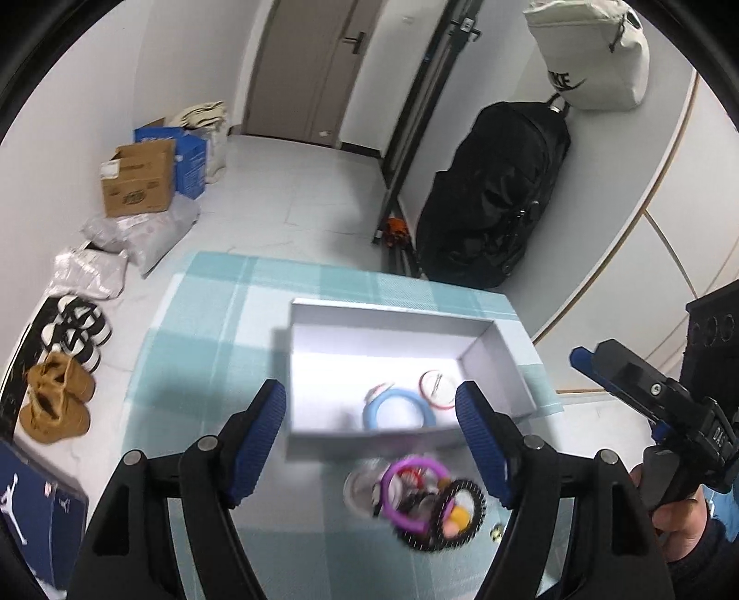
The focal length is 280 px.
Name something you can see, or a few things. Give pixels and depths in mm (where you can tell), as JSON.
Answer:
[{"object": "box", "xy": [496, 364], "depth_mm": 235}, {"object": "worktop", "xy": [208, 322], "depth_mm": 223}, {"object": "purple bracelet", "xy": [414, 489]}, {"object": "red-rimmed ring", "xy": [437, 390]}, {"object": "blue bangle", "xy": [399, 409]}]

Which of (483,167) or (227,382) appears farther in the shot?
(483,167)

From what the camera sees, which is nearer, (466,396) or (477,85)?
(466,396)

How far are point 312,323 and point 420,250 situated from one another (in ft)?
1.598

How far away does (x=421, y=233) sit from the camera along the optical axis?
64.7cm

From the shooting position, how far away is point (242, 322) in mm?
238

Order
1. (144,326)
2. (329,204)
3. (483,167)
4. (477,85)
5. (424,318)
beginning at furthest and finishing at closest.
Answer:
(329,204), (477,85), (144,326), (483,167), (424,318)

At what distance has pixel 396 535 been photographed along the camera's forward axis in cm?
15.2

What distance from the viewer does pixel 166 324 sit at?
0.205 m

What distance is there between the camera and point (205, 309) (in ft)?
0.760

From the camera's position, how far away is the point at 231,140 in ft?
5.685

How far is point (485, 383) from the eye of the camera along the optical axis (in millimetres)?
245

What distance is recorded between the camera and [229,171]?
133.7cm

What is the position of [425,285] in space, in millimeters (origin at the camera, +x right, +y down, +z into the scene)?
(73, -39, 363)

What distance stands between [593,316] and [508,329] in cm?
30.0

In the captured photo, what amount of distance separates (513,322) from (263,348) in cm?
32.2

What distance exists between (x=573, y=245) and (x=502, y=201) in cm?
15.3

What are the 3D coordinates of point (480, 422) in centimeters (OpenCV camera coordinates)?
(3.7, 3.5, 8.4)
